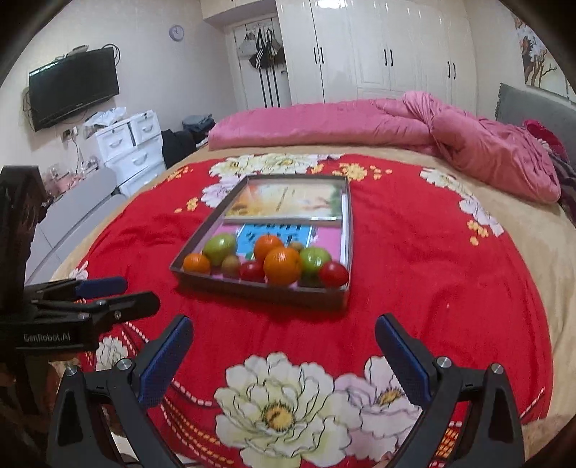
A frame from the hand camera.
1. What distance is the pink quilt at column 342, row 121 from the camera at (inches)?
Roughly 27.7 in.
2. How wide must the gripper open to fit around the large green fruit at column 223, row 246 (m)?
0.046 m, roughly.
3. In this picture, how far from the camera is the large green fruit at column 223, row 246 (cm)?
Roughly 28.1 cm.
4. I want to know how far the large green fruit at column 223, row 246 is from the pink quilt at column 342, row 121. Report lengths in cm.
The distance is about 70.5 cm.
